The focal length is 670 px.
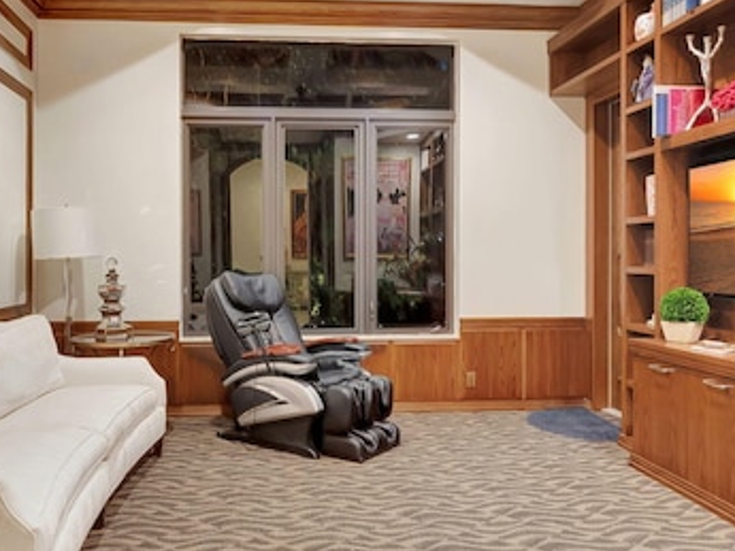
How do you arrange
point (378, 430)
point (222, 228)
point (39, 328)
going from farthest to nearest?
point (222, 228)
point (378, 430)
point (39, 328)

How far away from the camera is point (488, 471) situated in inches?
149

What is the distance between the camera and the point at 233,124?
200 inches

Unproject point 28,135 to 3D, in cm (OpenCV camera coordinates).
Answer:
(-239, -99, 455)

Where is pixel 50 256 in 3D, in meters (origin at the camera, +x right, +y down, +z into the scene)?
(-1.97, -0.12, 4.01)

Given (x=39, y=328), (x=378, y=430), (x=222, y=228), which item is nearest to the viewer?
(x=39, y=328)

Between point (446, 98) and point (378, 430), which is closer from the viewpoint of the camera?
point (378, 430)

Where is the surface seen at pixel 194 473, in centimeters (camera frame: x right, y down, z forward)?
(-95, 108, 361)

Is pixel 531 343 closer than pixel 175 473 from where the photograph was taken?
No

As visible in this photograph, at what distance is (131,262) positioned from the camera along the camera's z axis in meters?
4.80

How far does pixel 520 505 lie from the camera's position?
327cm

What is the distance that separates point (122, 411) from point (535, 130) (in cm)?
377

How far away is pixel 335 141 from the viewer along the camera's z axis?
525 cm

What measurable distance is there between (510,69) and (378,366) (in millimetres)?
2502

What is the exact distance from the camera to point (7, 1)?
4058 mm

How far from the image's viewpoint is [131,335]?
14.2ft

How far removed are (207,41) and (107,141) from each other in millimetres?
1086

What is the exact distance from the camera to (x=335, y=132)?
5244 millimetres

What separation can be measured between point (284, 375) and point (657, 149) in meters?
2.50

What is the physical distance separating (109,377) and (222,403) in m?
1.37

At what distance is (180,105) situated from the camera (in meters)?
4.90

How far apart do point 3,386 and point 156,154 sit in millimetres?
2421

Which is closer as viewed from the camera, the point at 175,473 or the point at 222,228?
the point at 175,473
